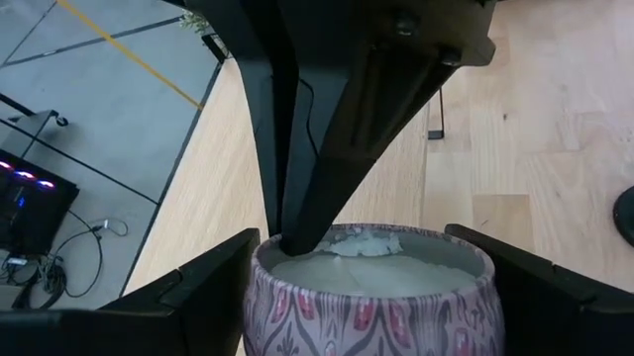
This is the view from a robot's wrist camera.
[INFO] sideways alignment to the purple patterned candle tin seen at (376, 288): 0.005 m to the right
